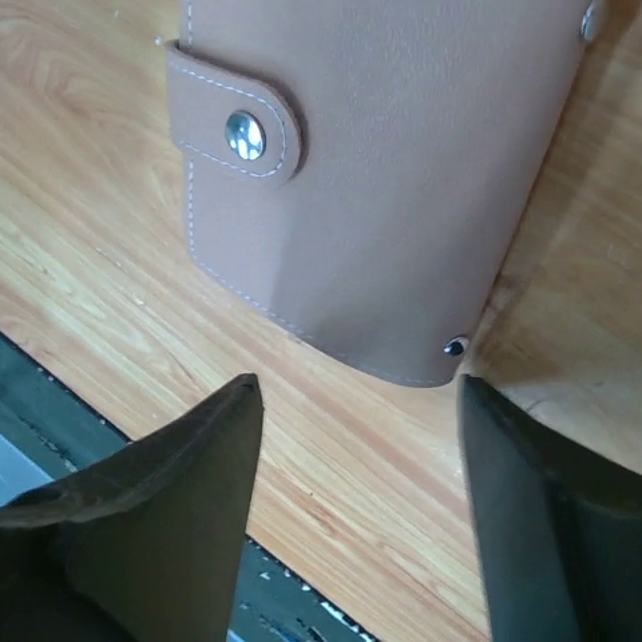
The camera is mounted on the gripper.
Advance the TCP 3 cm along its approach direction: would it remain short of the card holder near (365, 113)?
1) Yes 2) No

2

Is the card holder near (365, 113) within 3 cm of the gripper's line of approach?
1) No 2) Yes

1

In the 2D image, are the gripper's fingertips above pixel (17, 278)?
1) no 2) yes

1

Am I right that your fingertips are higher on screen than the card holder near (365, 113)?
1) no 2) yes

1

